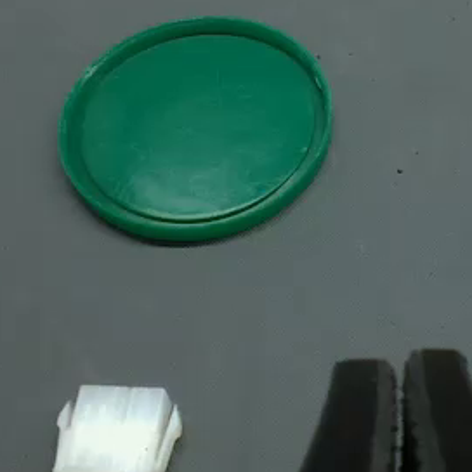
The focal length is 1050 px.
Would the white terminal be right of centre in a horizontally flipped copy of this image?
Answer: Yes
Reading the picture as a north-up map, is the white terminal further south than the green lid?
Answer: Yes
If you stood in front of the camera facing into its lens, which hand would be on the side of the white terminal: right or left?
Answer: Right
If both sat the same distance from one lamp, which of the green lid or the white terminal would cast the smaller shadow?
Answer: The white terminal
